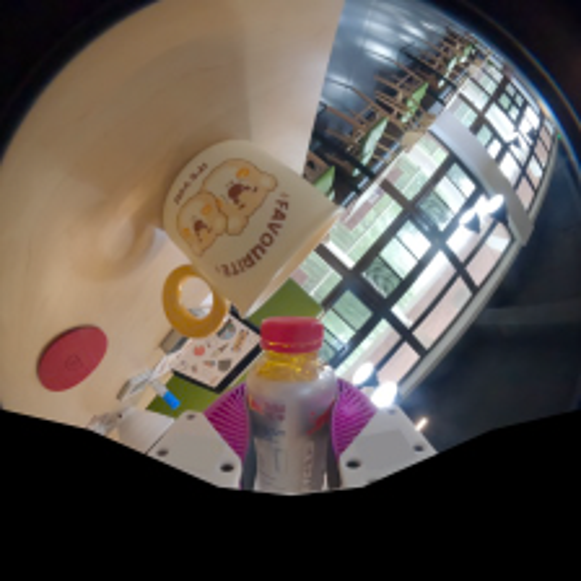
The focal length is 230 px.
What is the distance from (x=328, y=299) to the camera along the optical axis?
117.17 inches

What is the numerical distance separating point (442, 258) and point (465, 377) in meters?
1.76

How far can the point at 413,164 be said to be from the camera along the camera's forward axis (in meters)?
2.69

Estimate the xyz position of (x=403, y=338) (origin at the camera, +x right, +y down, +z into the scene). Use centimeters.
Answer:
(160.7, 71.0, 294.0)

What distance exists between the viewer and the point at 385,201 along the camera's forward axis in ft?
9.31

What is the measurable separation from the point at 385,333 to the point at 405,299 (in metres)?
0.56

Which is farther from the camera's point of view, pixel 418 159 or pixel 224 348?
pixel 418 159

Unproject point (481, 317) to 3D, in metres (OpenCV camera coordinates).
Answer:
(2.892, 0.436, 2.505)

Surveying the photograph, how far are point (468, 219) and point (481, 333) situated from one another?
65.47 inches

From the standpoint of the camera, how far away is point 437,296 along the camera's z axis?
9.348 feet

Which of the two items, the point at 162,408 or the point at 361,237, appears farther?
the point at 361,237

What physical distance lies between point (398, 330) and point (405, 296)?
1.604 ft

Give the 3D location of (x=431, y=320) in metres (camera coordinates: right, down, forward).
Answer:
(2.086, 0.464, 2.894)

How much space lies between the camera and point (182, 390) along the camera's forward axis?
1081 millimetres

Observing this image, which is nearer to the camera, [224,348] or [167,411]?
[224,348]

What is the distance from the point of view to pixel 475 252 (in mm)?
2678

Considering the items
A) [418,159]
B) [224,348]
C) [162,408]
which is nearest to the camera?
[224,348]

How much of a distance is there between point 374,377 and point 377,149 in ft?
8.68

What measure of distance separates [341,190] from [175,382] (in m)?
2.60

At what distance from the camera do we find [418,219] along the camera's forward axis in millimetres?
2759

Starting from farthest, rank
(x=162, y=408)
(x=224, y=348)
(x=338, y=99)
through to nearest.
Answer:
(x=338, y=99)
(x=162, y=408)
(x=224, y=348)

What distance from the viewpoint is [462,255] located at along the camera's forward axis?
2718 millimetres

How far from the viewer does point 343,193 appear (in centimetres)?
254.4
